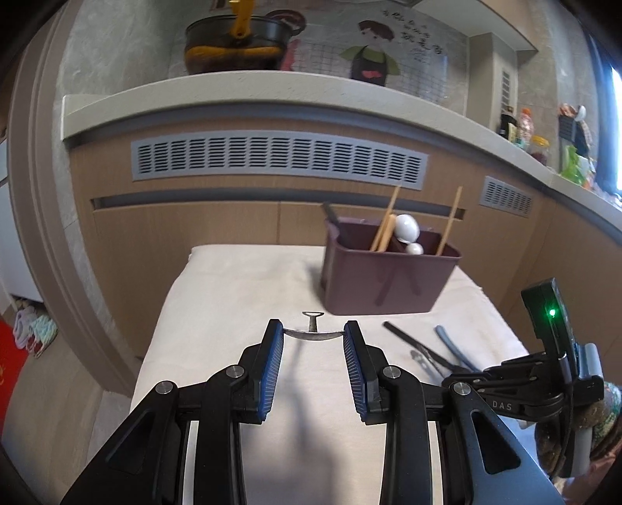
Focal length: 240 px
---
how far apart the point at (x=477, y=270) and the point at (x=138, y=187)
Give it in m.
0.894
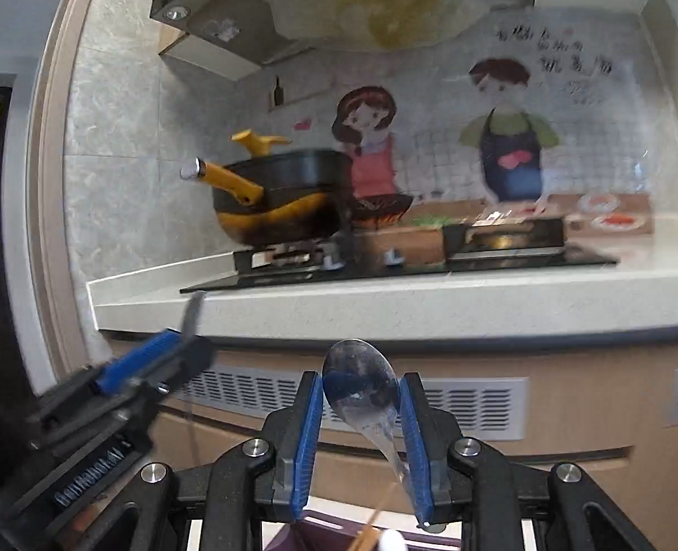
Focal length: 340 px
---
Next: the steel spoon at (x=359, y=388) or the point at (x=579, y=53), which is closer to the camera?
steel spoon at (x=359, y=388)
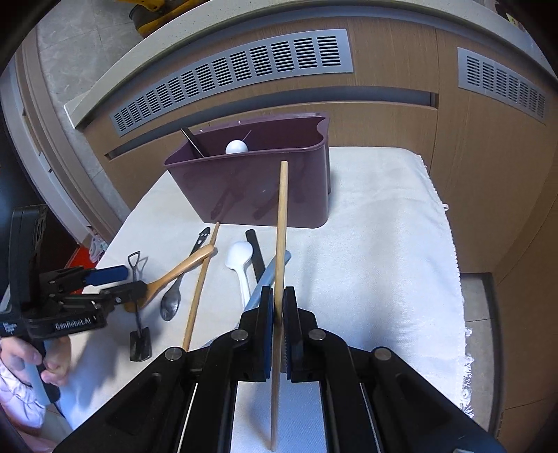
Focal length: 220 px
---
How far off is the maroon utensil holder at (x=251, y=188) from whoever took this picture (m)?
0.217
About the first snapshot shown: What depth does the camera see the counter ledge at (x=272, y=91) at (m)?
0.306
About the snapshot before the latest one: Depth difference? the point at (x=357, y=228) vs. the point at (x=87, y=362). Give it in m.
0.394
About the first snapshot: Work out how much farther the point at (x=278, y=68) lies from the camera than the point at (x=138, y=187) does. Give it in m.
0.162
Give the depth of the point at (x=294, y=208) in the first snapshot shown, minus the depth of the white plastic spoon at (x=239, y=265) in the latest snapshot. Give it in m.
0.216
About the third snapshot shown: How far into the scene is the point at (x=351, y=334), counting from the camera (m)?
0.157
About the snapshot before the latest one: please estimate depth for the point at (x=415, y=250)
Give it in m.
0.891
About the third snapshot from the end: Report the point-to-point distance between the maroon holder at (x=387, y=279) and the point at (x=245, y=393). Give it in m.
0.246
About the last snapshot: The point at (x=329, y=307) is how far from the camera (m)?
0.178
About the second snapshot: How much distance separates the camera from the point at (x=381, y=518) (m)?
0.392
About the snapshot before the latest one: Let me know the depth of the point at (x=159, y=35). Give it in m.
0.735
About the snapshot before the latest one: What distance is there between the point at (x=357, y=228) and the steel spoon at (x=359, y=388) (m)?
0.867
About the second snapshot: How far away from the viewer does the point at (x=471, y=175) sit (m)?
0.814
